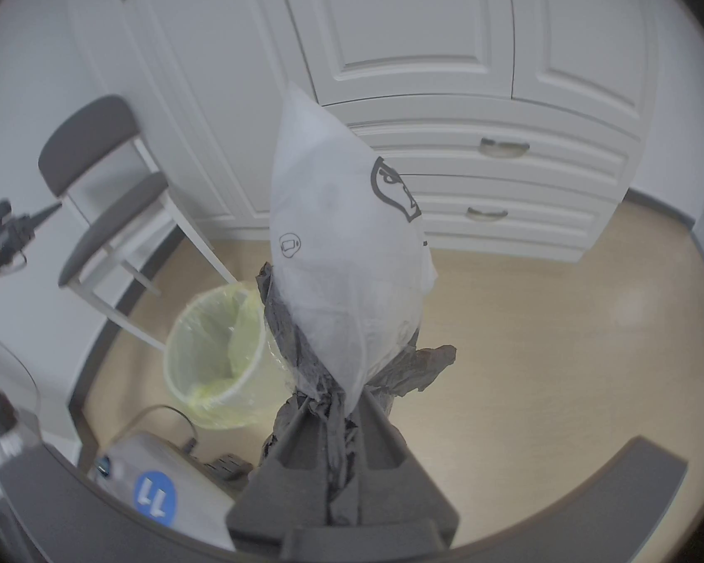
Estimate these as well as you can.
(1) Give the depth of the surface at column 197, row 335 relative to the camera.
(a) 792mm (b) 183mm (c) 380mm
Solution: (c) 380mm
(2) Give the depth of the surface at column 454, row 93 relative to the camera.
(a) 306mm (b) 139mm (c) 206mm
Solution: (a) 306mm
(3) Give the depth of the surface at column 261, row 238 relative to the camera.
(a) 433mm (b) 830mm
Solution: (b) 830mm
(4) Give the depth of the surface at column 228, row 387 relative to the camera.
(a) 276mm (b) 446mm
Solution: (a) 276mm
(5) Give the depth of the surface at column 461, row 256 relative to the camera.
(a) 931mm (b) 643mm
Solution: (b) 643mm
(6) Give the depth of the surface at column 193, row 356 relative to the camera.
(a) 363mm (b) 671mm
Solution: (a) 363mm
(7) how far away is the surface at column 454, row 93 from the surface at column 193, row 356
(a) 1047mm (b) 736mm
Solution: (b) 736mm
